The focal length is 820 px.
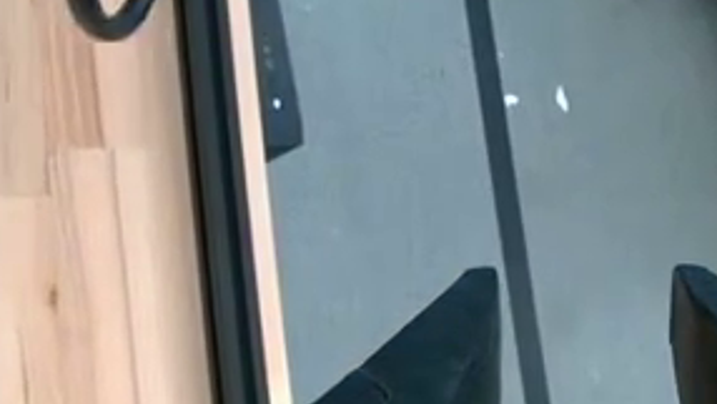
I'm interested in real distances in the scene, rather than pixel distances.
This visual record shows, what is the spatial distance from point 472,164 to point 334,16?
1.356ft

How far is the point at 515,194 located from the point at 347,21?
1.699ft

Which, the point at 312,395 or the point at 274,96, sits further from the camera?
the point at 312,395

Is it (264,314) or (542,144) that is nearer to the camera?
(264,314)

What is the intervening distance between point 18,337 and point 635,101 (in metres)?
1.901

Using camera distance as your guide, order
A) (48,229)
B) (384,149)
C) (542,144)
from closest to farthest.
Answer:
(48,229)
(384,149)
(542,144)

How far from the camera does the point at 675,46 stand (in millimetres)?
2186

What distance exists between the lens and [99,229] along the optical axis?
15.49 inches

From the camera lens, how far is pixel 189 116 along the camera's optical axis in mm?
426

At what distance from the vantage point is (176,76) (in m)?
0.424

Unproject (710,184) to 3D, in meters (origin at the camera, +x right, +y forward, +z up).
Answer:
(1.000, 2.175, 0.047)

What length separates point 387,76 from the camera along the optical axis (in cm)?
159.0

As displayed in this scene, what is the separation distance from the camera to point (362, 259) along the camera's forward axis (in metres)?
1.496

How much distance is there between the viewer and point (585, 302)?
1.811 meters

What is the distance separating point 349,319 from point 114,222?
1091 millimetres

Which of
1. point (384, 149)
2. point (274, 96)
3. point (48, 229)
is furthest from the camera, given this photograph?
point (384, 149)

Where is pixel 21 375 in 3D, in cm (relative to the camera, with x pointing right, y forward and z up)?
(-13.5, 36.9, -7.0)

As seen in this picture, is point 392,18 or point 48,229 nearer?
point 48,229

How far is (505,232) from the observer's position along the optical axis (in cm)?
170.7

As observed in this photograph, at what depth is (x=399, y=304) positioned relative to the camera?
1.528 metres

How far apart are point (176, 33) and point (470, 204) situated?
1.276 metres

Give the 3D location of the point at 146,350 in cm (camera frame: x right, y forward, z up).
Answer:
(-9.3, 39.8, -6.7)

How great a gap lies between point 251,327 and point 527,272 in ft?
4.514
